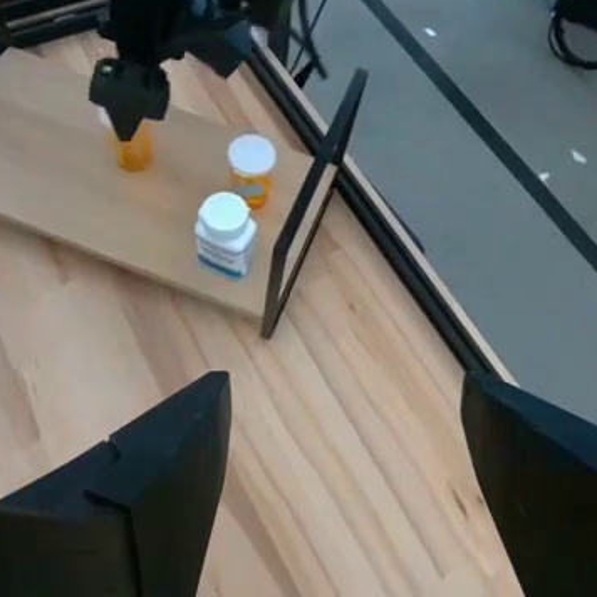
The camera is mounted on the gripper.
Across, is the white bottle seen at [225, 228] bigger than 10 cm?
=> No.
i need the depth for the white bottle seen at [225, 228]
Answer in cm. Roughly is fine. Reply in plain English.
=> From the viewpoint of this photo, the white bottle seen at [225, 228] is 45 cm away.
